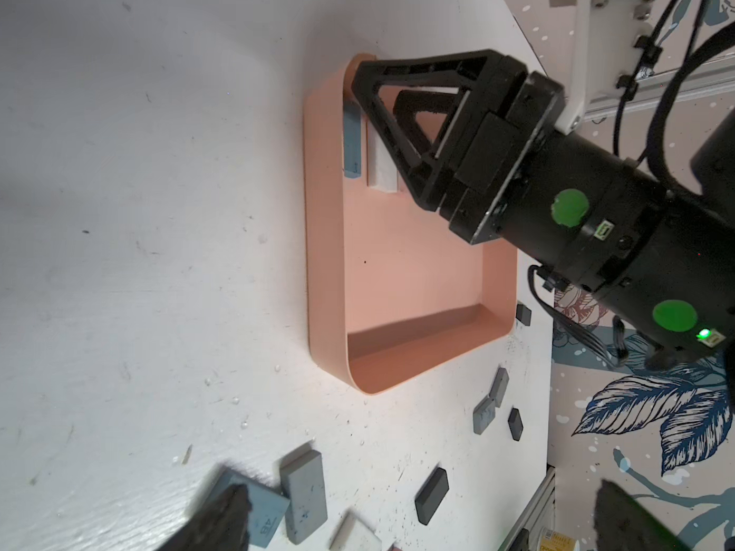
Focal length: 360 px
L/R of the white eraser at (356, 546) w.r.t. gripper = left
nearest fingertip candidate the blue eraser at (269, 504) vs the dark grey eraser at (434, 491) = blue eraser
the white eraser at (356, 546) offset from the jaw tips along pointing direction (cm) = 9.1
